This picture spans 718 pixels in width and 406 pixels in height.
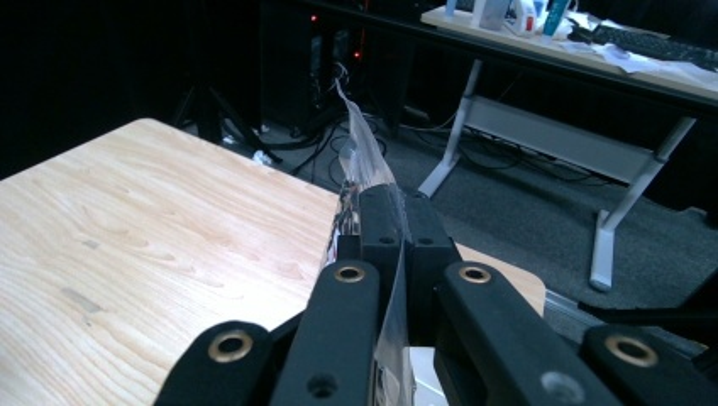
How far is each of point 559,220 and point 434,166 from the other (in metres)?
0.604

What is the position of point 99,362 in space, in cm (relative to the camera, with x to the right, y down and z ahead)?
(-26.8, 16.6, 37.8)

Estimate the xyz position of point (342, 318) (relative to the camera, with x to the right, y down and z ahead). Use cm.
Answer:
(-0.2, 1.9, 6.1)

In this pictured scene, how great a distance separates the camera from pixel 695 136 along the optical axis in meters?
1.529

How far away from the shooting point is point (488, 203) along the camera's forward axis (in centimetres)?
163.6

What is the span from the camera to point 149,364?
1.251 feet

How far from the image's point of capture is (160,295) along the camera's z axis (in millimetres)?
443

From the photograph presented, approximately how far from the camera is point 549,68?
93.4cm

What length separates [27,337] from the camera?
0.392 meters

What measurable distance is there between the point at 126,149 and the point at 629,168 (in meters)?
1.638

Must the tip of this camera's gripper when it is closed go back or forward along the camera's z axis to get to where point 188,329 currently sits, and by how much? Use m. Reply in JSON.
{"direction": "forward", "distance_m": 0.302}

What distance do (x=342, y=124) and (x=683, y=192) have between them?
166.3cm

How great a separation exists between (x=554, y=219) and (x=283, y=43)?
1.398m

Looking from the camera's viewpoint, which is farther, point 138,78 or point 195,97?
point 195,97

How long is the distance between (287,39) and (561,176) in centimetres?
147.2

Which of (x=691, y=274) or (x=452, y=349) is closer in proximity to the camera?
(x=452, y=349)

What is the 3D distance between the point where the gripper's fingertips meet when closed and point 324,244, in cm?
42.3

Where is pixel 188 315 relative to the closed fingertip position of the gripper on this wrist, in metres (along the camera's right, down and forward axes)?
(-0.206, 0.125, 0.314)

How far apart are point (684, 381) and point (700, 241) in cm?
211.7

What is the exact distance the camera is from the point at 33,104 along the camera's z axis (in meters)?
1.079

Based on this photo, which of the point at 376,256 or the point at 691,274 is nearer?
the point at 376,256

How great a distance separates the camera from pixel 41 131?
3.697ft

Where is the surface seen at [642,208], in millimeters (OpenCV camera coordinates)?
(1340, 29, 1720)

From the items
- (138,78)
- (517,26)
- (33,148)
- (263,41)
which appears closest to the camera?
(517,26)

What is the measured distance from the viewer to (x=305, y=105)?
1.763m

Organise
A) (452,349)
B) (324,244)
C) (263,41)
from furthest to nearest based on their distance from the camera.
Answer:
(263,41)
(324,244)
(452,349)

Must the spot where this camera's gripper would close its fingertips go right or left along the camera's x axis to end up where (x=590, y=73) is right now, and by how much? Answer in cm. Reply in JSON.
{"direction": "right", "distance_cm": 55.9}
